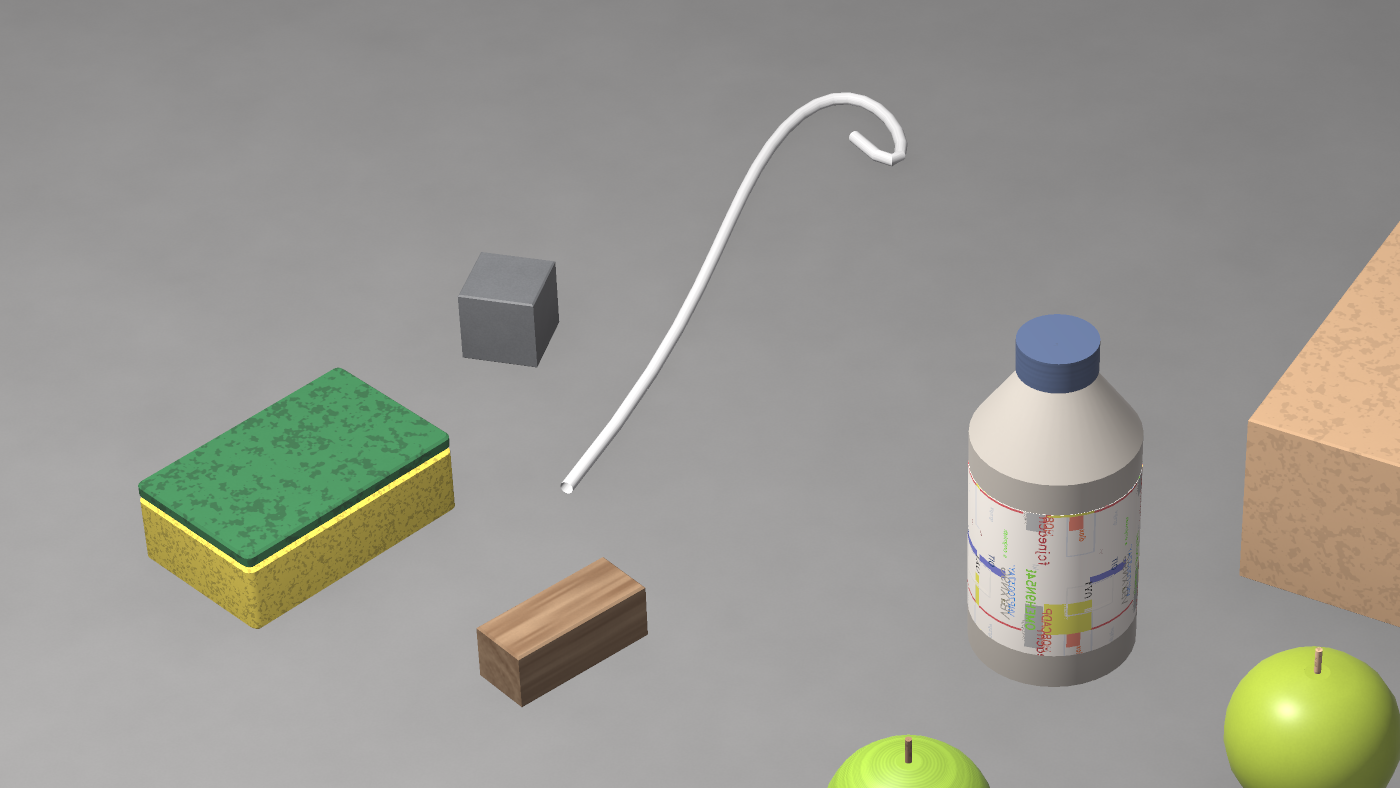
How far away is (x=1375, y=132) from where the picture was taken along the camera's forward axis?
187.9 centimetres

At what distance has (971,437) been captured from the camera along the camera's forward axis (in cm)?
156.0

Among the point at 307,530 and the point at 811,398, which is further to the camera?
the point at 811,398

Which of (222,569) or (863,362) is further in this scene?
(863,362)

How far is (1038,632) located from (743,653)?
0.114 metres

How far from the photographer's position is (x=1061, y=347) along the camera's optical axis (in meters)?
1.534

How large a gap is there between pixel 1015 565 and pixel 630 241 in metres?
0.327

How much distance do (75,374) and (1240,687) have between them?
0.520m

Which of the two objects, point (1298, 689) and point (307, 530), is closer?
point (1298, 689)

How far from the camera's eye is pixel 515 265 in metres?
1.765

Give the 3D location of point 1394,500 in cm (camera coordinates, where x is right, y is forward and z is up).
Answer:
(25.4, 158.2, -3.9)

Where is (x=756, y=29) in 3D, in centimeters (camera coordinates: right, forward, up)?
(2.6, 196.1, 16.5)

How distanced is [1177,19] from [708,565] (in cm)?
43.5

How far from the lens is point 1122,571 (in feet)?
5.169

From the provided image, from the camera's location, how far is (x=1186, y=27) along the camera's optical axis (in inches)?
76.80

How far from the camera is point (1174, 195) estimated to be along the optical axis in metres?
1.845

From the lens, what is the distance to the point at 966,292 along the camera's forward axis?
1.794 metres
